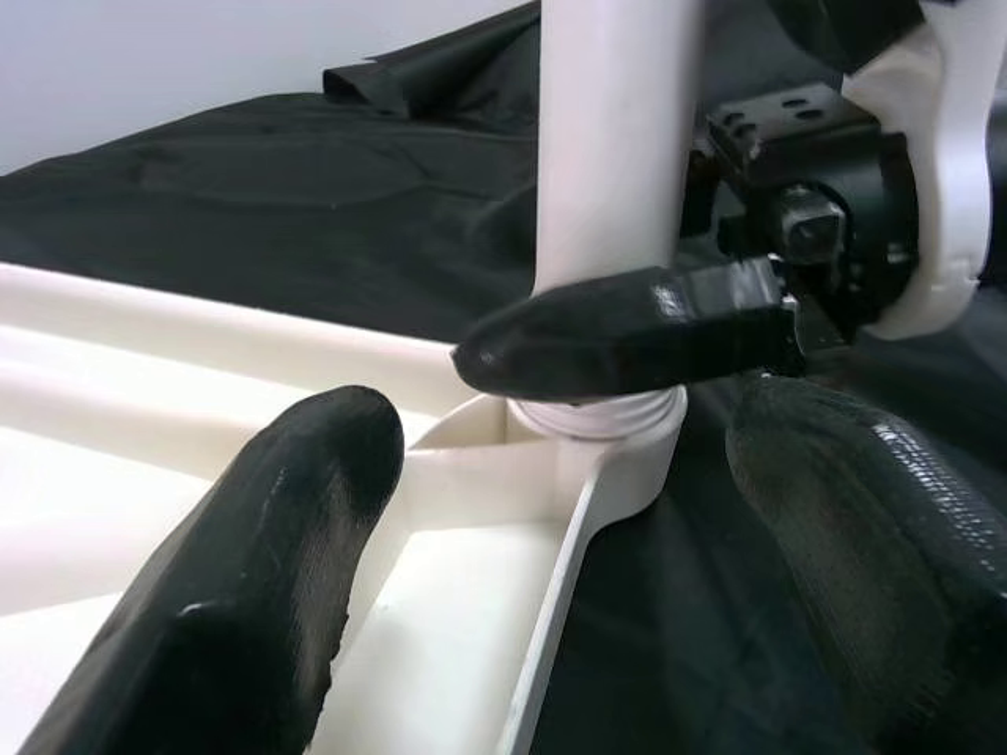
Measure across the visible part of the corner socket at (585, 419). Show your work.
True span ≈ 4.8 cm
Opposite edges: (521, 424), (681, 412)
Apparent span = √((681 − 521)² + (424 − 412)²) = 160 px
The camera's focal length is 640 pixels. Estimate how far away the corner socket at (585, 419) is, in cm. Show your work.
Depth = focal length × true span / apparent span = 640 × 4.8 / 160 = 19.2 cm
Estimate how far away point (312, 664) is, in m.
0.068
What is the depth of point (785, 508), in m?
0.083
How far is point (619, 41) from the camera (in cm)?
13.1
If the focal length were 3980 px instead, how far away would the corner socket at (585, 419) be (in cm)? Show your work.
Depth = focal length × true span / apparent span = 3980 × 4.8 / 160 = 119.4 cm
